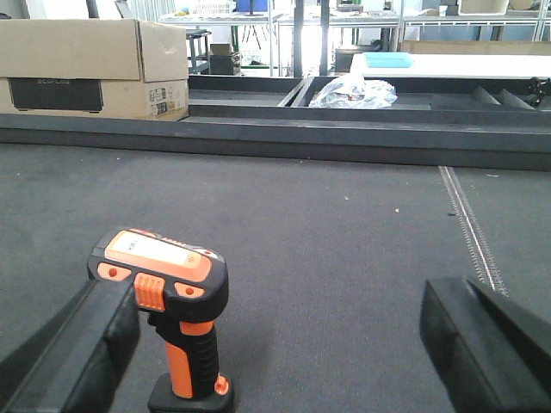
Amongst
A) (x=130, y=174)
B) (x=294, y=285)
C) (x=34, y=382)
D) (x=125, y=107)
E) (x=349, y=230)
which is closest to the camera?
(x=34, y=382)

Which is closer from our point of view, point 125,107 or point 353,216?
point 353,216

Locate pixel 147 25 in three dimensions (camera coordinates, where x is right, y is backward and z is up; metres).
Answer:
(-0.282, -0.985, 0.382)

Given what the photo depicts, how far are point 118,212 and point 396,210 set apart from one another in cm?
48.9

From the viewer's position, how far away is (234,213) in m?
0.75

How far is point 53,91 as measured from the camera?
1042 millimetres

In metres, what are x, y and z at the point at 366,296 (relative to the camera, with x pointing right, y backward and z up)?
(0.120, -0.546, -0.131)

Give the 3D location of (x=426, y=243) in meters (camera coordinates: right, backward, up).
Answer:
(0.234, -0.652, -0.076)

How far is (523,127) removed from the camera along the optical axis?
1.07 metres

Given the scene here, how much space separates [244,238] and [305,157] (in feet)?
1.13

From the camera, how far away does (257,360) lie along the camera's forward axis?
460 millimetres

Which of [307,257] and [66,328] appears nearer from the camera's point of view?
[66,328]

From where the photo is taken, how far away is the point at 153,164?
0.96m

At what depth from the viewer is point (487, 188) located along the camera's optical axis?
2.657ft

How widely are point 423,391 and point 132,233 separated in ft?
1.03

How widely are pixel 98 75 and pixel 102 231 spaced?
46.1cm

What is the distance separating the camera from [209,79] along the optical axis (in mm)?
1889

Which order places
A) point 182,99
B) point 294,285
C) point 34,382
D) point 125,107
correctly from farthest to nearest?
1. point 182,99
2. point 125,107
3. point 294,285
4. point 34,382

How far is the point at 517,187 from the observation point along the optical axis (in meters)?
0.81

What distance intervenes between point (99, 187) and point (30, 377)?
84.4 centimetres

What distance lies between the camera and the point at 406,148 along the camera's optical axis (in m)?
0.91

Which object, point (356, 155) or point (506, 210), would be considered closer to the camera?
point (506, 210)
